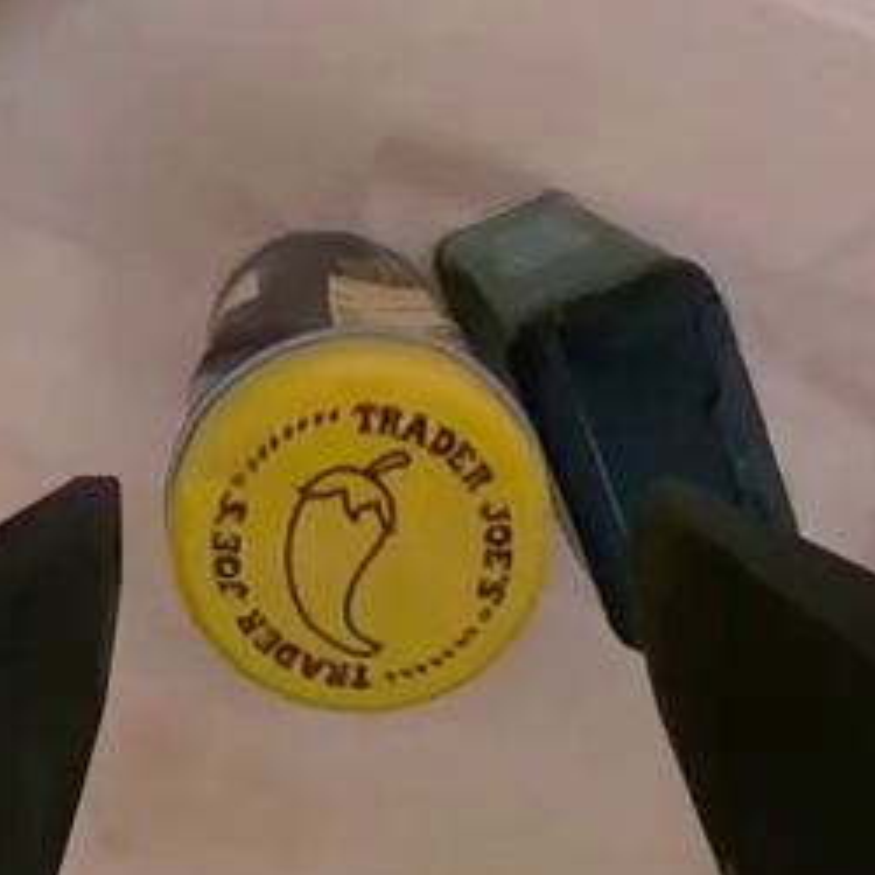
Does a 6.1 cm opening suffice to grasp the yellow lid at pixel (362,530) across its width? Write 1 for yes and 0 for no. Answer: 1
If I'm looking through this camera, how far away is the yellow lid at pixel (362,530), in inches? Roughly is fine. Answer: 5 in from the camera.
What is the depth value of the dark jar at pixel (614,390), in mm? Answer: I'd estimate 164 mm.
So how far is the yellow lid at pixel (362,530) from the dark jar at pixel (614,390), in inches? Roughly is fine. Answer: Just about 2 in.
